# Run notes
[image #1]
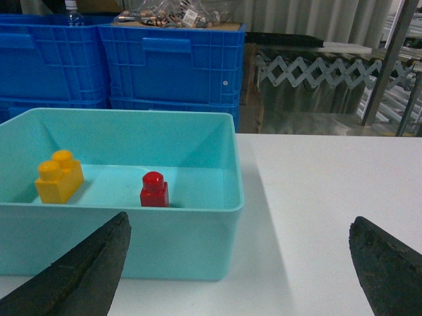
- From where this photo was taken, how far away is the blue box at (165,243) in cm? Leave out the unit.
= 22.9
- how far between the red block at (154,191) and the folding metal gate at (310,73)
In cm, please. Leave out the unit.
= 136.4
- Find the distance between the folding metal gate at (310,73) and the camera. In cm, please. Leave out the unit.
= 142.3
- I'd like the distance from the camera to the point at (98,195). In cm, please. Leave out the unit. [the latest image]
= 37.3
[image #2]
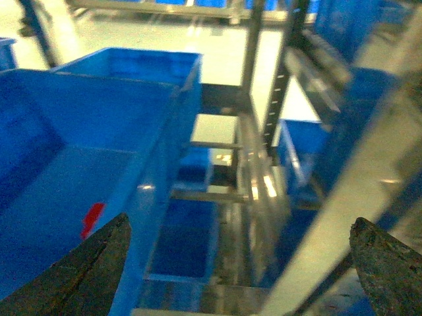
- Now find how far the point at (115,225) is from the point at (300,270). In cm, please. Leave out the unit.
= 18.1
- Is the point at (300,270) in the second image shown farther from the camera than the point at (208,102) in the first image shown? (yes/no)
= no
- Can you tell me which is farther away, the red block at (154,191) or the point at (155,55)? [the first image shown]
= point at (155,55)
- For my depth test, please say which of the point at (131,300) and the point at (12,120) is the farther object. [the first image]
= point at (12,120)
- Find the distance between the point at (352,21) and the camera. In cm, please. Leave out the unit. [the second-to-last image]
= 184.6
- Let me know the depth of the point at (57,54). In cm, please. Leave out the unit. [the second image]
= 86.6
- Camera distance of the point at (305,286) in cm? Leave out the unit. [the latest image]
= 24.2
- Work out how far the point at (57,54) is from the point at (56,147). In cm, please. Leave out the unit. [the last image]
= 48.6
